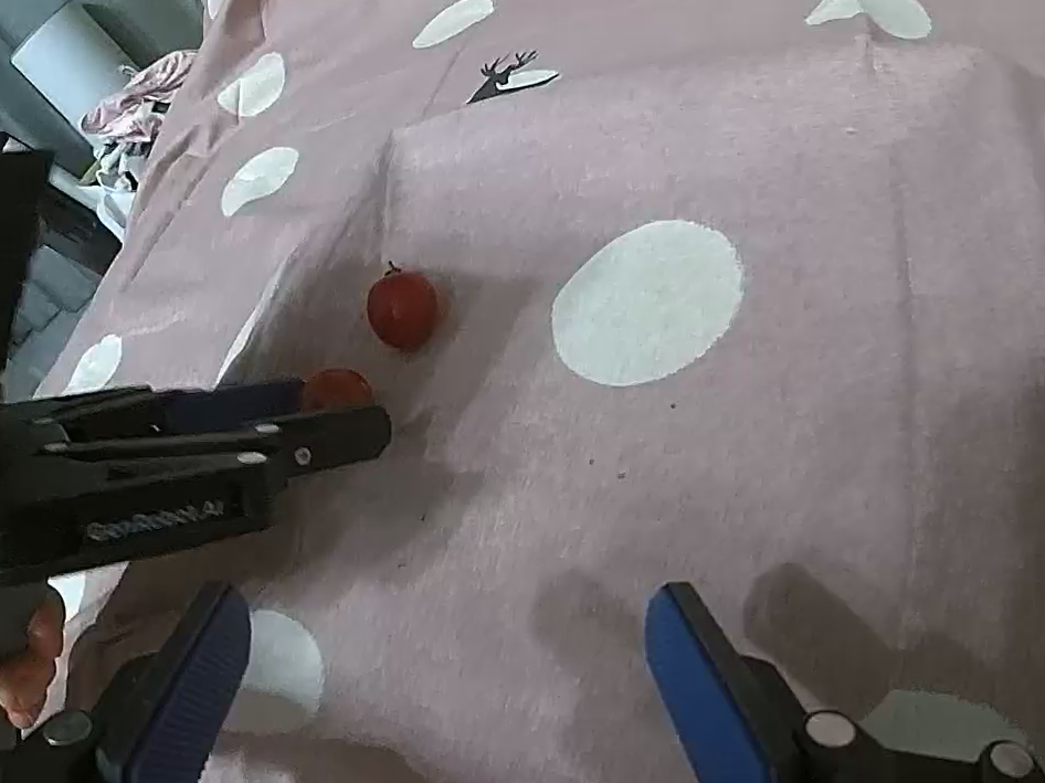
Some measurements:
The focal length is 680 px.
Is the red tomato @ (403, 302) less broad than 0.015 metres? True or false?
false
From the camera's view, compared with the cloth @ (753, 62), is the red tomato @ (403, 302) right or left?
left
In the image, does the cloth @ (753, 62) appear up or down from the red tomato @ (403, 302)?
up
